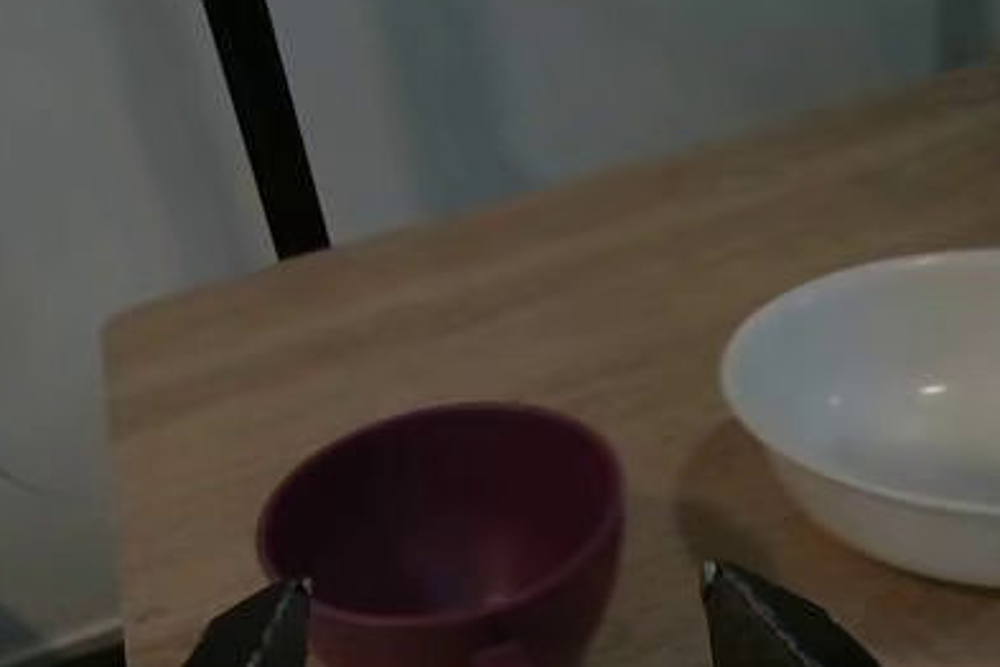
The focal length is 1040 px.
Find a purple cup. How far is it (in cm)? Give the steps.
Location: (449, 538)
Edges: (265, 505), (602, 615)
Apparent size = √((602 − 265)² + (615 − 505)²) = 354 px
True size ≈ 9.6 cm
Depth = focal length × true size / apparent size = 1040 × 9.6 / 354 = 28.2 cm
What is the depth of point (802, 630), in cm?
8.9
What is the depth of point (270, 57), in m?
0.87
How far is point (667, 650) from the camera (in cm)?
29.5
